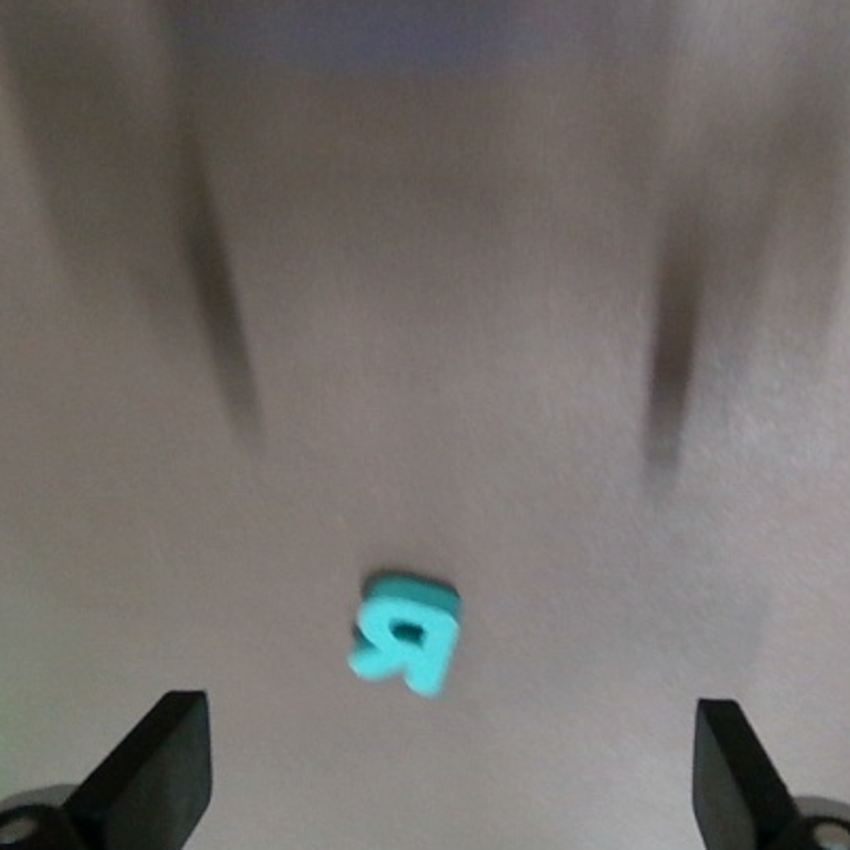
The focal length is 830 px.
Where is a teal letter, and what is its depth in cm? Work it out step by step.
Pixel: (406, 615)
Opposite edges: (357, 618), (453, 645)
Size in the image = √((453 - 357)² + (645 - 618)²) = 100 px
True size ≈ 2.6 cm
Distance from the camera = focal length · true size / size in the image = 830 · 2.6 / 100 = 21.6 cm
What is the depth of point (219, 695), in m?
0.255
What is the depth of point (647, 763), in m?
0.243
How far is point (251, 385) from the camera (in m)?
0.187
